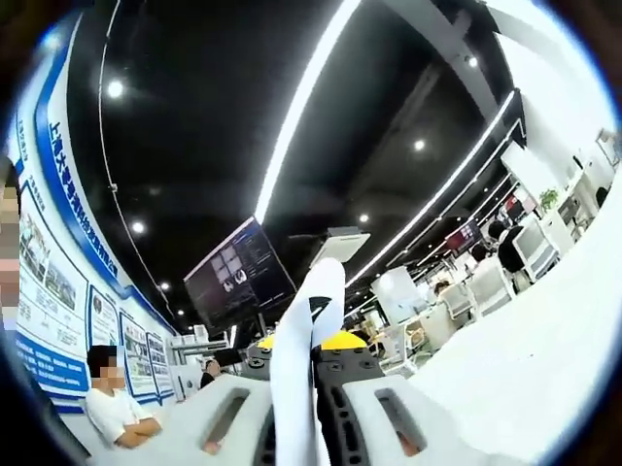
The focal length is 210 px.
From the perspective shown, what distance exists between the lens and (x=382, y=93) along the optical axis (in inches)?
71.28

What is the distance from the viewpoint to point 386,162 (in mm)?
2715

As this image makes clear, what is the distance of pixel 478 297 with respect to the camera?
5.118 ft

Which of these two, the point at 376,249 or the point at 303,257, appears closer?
the point at 303,257

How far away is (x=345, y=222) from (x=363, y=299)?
2.884 m

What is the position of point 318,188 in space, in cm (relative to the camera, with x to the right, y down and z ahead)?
(9.6, -64.1, 275.0)

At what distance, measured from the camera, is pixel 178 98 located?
50.00 inches

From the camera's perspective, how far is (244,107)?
1645 millimetres

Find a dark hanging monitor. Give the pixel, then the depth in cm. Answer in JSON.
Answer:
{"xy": [238, 277], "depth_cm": 82.9}

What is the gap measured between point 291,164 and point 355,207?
143.8cm

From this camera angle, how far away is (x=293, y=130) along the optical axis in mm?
1564

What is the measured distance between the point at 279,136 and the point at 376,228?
3.021 meters

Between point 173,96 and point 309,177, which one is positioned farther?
point 309,177

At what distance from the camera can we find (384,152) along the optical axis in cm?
256.3

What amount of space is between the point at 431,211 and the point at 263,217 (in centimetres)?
399.8

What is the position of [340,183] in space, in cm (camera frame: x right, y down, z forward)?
(41.1, -73.8, 278.4)

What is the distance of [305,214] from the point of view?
3063 millimetres

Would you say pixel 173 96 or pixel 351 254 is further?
pixel 351 254
